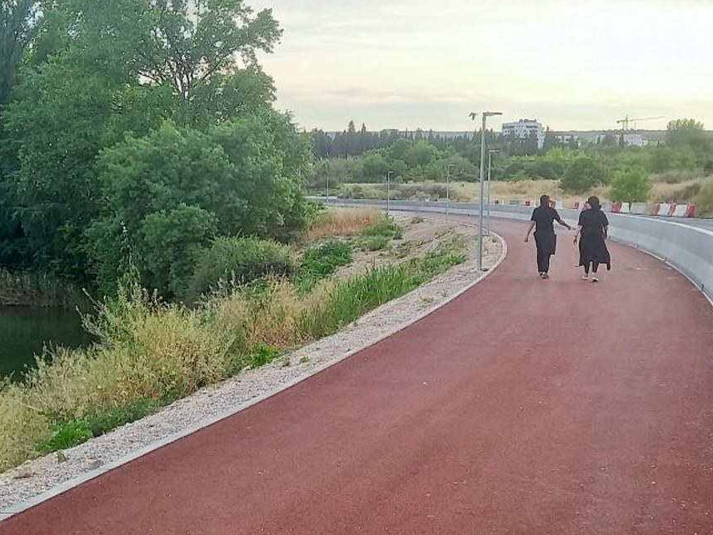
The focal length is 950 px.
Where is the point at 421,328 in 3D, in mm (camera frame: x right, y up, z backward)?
(901, -846, -13228)

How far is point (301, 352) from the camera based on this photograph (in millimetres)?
13193

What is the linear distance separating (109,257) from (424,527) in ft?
107

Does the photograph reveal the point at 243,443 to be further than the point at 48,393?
No

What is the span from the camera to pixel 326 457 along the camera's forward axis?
741cm

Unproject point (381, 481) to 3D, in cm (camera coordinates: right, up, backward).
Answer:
(18, -152, -681)

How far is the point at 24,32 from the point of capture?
47192mm

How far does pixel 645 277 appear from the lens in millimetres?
19200

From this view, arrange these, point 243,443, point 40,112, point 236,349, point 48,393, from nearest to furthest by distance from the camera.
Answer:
1. point 243,443
2. point 48,393
3. point 236,349
4. point 40,112

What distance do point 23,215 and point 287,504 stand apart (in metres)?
39.0

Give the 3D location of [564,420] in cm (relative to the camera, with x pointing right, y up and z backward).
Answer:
(179, -132, -829)

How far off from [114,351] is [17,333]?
76.8ft

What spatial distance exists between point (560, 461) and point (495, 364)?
355 centimetres

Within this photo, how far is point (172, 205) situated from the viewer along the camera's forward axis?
33728mm

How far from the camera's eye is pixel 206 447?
7795 millimetres

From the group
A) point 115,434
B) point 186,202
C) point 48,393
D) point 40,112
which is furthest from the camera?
point 40,112

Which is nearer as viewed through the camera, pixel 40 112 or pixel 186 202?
pixel 186 202

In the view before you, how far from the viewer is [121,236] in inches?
1417

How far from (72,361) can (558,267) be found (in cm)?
1159

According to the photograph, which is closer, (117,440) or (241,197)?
(117,440)

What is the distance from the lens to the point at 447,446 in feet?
24.9

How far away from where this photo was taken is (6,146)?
145ft

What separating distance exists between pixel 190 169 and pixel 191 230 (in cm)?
245
